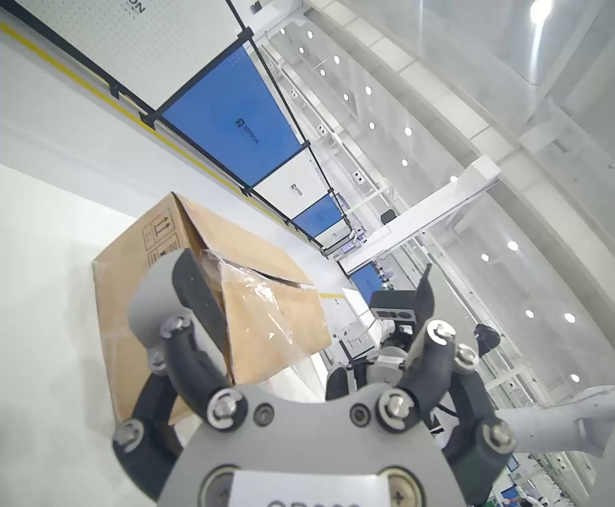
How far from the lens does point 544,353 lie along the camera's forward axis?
7505mm

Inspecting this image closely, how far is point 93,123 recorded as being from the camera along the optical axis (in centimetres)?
132.0

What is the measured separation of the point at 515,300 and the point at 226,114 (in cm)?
1056.2

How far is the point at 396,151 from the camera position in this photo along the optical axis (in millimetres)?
8886

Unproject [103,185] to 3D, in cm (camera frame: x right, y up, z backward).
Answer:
(-111.0, 36.0, -115.2)

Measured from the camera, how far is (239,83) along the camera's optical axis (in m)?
2.058

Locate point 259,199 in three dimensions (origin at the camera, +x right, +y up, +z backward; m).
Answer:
(-0.848, 0.859, -3.613)

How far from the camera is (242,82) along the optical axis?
2.055m

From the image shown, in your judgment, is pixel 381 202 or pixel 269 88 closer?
pixel 269 88

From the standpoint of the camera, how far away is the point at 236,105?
2211 millimetres

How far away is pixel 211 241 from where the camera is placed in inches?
10.55

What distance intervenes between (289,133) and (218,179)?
1027 millimetres

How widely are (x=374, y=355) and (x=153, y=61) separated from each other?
2.427 meters

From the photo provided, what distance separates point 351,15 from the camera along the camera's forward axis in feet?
25.808

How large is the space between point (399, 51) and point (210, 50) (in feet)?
28.465

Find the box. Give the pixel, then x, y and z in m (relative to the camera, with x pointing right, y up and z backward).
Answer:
(118, 288), at (-0.238, -0.042, -0.270)

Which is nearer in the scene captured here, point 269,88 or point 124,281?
point 124,281

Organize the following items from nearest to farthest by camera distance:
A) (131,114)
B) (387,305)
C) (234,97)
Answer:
(387,305)
(131,114)
(234,97)
